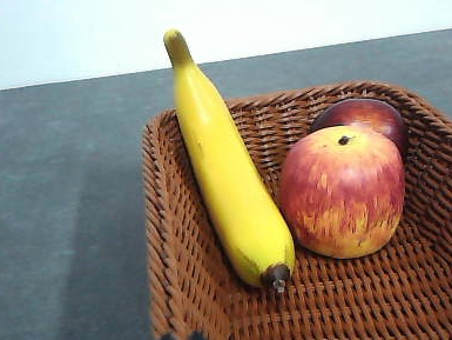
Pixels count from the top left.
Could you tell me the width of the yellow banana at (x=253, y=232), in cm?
3.7 centimetres

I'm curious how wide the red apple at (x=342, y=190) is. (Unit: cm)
6.7 centimetres

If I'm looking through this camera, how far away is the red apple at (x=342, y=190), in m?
0.282 metres

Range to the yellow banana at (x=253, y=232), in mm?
280 millimetres

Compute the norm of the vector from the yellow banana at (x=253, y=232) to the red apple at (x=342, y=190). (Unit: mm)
52 millimetres

